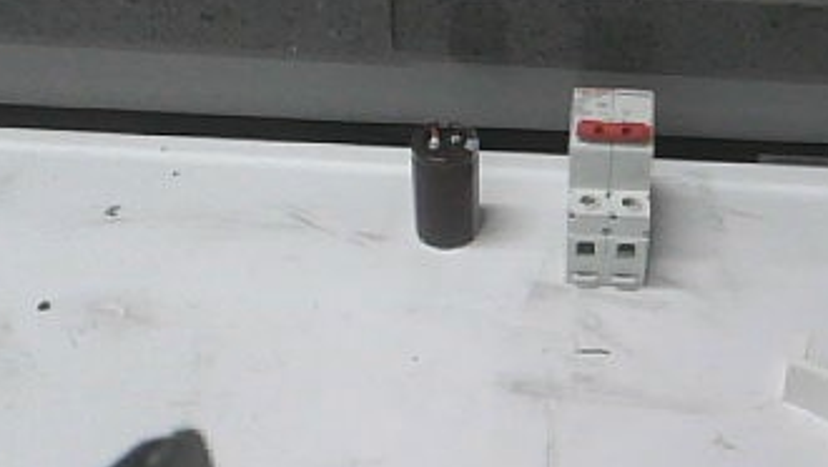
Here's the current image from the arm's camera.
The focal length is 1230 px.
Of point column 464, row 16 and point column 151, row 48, point column 464, row 16 is higher.
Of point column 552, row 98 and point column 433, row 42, point column 433, row 42 is higher.
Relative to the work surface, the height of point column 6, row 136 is 0.00 m.
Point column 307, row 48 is 0.06 m above the work surface.
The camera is 0.37 m above the work surface.
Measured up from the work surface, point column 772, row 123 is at 0.02 m.
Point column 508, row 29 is 0.07 m above the work surface.
